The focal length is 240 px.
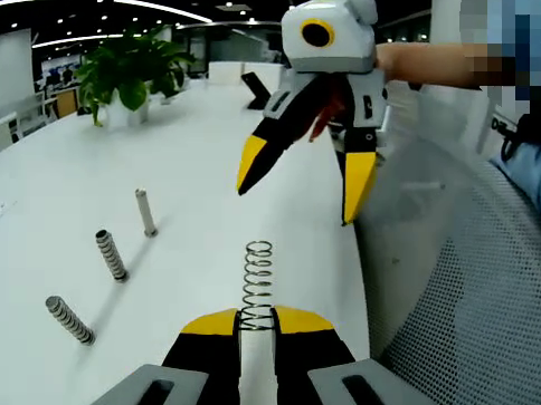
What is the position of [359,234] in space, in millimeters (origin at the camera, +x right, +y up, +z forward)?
(117, -42, 294)

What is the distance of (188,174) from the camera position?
0.374 metres

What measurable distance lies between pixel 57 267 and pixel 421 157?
45.6 centimetres

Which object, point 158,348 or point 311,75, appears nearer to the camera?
point 158,348

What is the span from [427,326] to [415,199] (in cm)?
14.6

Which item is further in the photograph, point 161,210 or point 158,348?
point 161,210

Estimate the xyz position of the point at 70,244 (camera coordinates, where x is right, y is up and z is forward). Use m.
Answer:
(-0.242, -0.054, 0.211)

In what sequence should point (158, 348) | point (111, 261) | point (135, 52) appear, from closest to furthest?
point (158, 348), point (111, 261), point (135, 52)

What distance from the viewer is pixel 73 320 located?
0.115 m

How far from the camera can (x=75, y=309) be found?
0.491ft

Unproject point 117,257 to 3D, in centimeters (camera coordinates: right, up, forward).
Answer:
(-14.0, -5.2, 18.3)

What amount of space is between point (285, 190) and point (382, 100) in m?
0.217

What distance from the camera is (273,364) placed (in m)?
0.151

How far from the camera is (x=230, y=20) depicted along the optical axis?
4623 mm

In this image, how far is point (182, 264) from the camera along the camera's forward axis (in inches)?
8.76

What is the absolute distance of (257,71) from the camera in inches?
51.30

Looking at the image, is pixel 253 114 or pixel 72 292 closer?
pixel 72 292

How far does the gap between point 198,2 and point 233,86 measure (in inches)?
201.05

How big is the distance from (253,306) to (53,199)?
0.373m

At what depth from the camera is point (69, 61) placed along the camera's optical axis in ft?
10.837

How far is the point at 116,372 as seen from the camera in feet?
0.387

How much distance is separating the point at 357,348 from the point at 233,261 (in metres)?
0.147

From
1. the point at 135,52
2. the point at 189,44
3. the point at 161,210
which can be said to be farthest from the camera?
the point at 189,44
